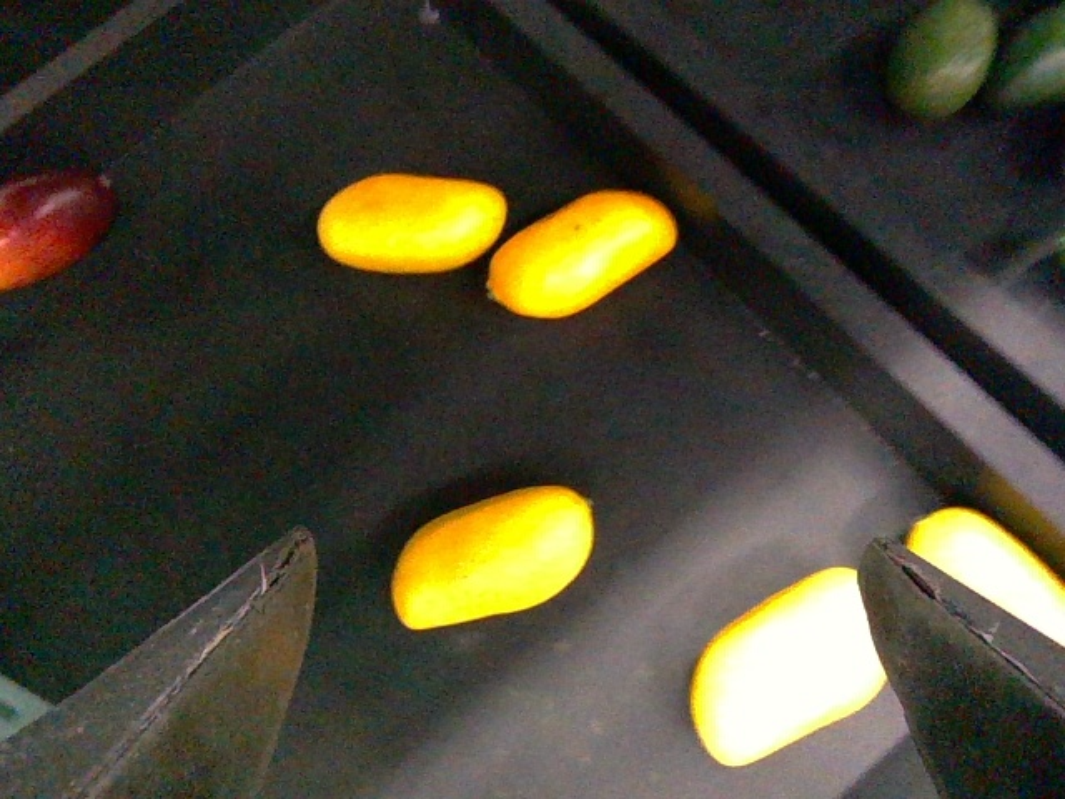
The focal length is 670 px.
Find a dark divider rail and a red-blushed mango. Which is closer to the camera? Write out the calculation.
Dark divider rail: at (799, 282), depth ≈ 34.8 cm
Red-blushed mango: at (52, 225), depth ≈ 43.5 cm
Compare the depths: 34.8 < 43.5
Closer to the camera: dark divider rail
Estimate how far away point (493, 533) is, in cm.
33.3
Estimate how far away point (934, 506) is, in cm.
36.2
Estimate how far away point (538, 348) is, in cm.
41.9
